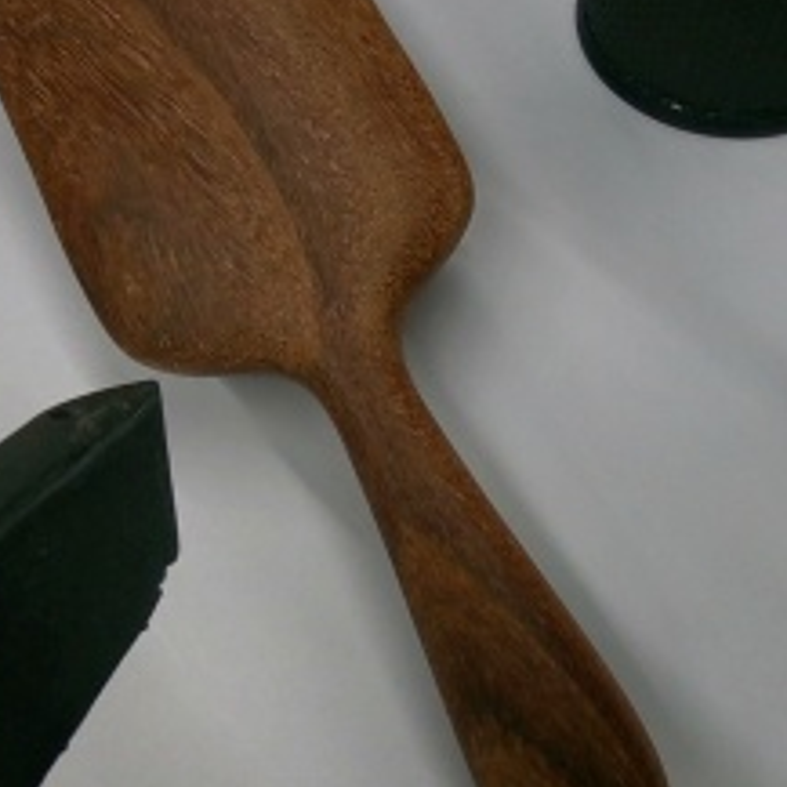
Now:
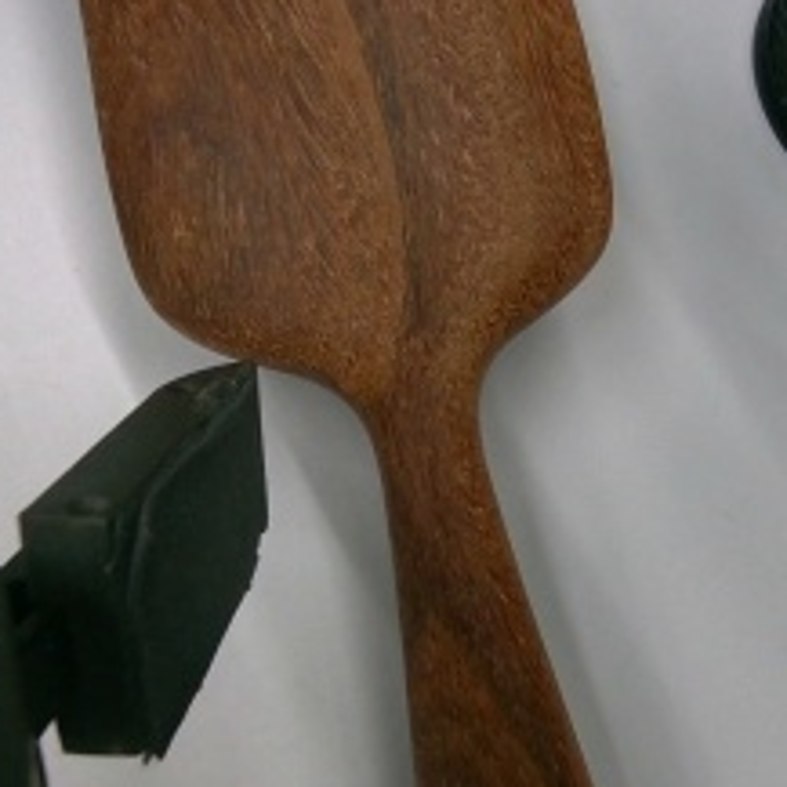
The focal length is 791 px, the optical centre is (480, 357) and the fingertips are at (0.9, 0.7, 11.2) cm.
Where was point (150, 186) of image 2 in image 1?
[103, 263]
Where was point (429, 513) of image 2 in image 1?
[379, 443]
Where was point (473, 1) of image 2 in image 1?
[309, 56]
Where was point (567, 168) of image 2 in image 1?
[418, 152]
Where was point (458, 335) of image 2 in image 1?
[364, 299]
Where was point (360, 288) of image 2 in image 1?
[276, 284]
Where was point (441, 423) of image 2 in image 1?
[370, 370]
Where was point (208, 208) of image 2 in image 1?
[148, 263]
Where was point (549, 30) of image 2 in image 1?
[376, 60]
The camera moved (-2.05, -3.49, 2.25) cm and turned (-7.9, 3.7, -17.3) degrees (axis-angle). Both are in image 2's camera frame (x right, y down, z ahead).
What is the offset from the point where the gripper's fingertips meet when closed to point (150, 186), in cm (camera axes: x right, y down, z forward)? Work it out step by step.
In image 1: (103, 263)
Lens distortion: small
Corrected for the turn = (103, 263) rotated by (7.9, -3.7, 17.3) degrees = (89, 21)
Parallax in y = 21 - 186 = -165 px
Pixels from centre = 21 - 357 = -336 px
Depth = (focal length * move down - pixels from centre * move ahead) / parallax = (791 * (-3.49) - (-336) * 2.25) / (-165) = (-2760.59 - (-756)) / (-165) = -2004.59 / (-165) = 12.1 cm
Right of the camera = (x - centre x) * depth / focal length = (150 - 480) * 12.1 / 791 = -5.0 cm
Down from the camera = (y - centre y) * depth / focal length = (186 - 357) * 12.1 / 791 = -2.6 cm
From the fingertips = (right, down, depth) - fingertips = (-5.0, -2.6, 12.1) - (0.9, 0.7, 11.2) = (-5.9, -3.3, 0.9) cm
Between the fingers? no
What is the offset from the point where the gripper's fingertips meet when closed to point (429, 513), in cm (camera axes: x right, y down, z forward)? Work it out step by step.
In image 1: (379, 443)
Lens distortion: small
Corrected for the turn = (379, 443) rotated by (7.9, -3.7, 17.3) degrees = (323, 294)
Parallax in y = 294 - 513 = -219 px
Pixels from centre = 294 - 357 = -63 px
Depth = (focal length * move down - pixels from centre * move ahead) / parallax = (791 * (-3.49) - (-63) * 2.25) / (-219) = (-2760.59 - (-141.75)) / (-219) = -2618.84 / (-219) = 12.0 cm
Right of the camera = (x - centre x) * depth / focal length = (429 - 480) * 12.0 / 791 = -0.8 cm
Down from the camera = (y - centre y) * depth / focal length = (513 - 357) * 12.0 / 791 = 2.4 cm
From the fingertips = (right, down, depth) - fingertips = (-0.8, 2.4, 12.0) - (0.9, 0.7, 11.2) = (-1.7, 1.7, 0.8) cm
Between the fingers? no
